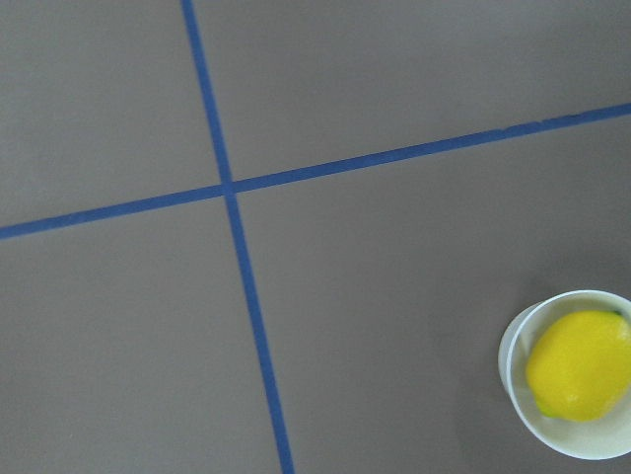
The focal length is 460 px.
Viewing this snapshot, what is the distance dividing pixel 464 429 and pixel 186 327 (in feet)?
0.797

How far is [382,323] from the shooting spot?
0.379 m

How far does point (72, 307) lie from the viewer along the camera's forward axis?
0.378m

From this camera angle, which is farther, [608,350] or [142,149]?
[142,149]

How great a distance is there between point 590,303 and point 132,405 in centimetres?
37.2

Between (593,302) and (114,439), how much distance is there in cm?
39.5

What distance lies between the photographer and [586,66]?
1.285 feet

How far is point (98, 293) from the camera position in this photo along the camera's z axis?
379mm

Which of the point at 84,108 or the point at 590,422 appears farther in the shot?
the point at 84,108

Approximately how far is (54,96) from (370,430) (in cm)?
38.5

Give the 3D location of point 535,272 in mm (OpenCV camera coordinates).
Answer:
(183, 27, 379)

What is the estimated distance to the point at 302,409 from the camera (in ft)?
1.228

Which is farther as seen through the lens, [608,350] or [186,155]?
[186,155]

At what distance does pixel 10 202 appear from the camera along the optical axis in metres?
0.383

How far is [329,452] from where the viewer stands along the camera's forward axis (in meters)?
0.373

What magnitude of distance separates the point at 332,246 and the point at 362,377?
111 mm

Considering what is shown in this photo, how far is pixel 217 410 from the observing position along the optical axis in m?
0.374

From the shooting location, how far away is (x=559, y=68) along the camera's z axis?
0.392m

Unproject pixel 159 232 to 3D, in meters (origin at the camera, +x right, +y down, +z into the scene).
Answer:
(-0.131, -0.005, 0.382)

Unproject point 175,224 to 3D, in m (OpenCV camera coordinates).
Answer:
(-0.118, -0.012, 0.383)

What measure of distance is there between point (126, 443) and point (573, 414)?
0.349m
